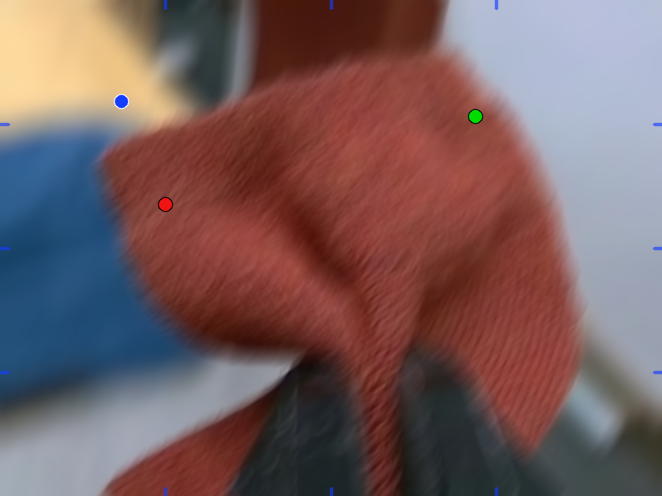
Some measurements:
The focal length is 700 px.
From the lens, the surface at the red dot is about 11 centimeters away.
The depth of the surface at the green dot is 12 centimeters.
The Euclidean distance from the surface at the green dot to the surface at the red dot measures 5 centimeters.
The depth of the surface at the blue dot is 38 centimeters.
